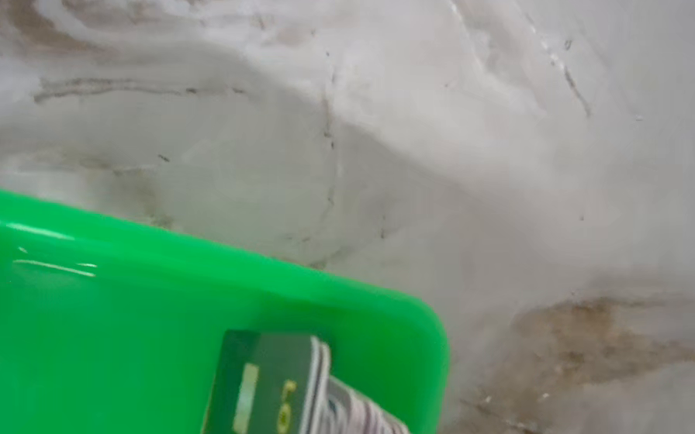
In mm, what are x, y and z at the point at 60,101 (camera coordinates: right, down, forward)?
(-73, -27, 143)

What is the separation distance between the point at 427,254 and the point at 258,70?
0.062 metres

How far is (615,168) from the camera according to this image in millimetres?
133

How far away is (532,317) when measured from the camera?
12.8 cm

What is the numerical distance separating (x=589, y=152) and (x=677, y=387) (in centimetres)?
6.0

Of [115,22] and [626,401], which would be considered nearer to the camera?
[626,401]

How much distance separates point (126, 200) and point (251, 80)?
43mm

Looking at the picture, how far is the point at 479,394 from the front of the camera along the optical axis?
4.93 inches

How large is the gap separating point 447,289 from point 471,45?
5.9 centimetres

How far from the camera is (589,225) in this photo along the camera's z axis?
131mm

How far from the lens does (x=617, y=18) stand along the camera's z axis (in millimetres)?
138

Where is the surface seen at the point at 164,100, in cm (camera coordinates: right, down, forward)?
(-4.7, -2.7, 14.2)

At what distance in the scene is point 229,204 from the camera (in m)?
0.137

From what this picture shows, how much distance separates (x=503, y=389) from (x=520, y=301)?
21mm

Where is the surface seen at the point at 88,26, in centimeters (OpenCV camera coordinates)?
(-6.7, -4.5, 14.6)

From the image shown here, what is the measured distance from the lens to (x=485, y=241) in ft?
0.432

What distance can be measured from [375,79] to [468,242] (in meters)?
0.046

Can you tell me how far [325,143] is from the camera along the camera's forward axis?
0.452 ft

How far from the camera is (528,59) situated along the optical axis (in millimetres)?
138
